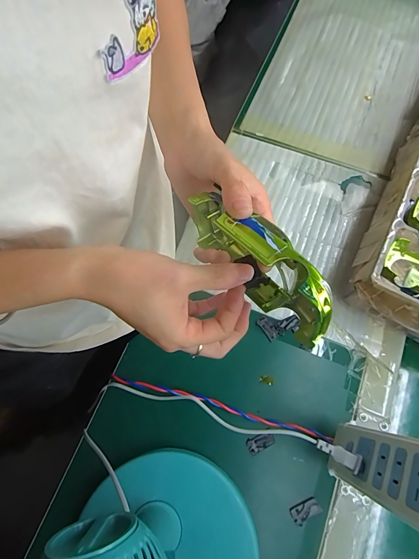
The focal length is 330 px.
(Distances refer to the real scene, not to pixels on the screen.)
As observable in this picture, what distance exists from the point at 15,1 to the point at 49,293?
145 mm

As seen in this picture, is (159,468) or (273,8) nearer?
(159,468)

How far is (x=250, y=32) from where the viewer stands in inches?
83.17

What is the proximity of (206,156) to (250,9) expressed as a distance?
8.068ft

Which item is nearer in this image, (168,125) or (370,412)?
(168,125)

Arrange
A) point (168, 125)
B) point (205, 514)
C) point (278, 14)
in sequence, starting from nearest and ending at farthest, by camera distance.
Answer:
point (168, 125)
point (205, 514)
point (278, 14)

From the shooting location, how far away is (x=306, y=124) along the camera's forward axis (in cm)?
55.7

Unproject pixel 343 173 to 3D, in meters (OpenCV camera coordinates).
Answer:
(0.214, -0.170, 0.521)

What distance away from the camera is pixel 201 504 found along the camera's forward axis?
36.1 cm

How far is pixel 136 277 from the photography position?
7.89 inches

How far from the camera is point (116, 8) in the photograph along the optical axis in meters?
0.165

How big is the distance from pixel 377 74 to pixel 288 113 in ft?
0.620

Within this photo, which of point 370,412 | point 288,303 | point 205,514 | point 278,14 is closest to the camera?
point 288,303

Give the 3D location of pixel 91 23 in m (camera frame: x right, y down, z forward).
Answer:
(-0.058, -0.125, 0.159)

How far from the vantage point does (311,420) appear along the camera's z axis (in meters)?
0.402

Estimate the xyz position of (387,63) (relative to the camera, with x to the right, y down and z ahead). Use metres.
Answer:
(0.328, -0.399, 0.600)

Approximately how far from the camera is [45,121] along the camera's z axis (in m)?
0.172

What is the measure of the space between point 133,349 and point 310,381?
0.772ft

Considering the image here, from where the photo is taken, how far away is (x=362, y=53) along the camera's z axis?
607mm

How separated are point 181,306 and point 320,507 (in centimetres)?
32.2

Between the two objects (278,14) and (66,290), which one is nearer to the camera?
(66,290)

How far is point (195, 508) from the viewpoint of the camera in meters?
0.358

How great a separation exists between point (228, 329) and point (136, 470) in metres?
0.246
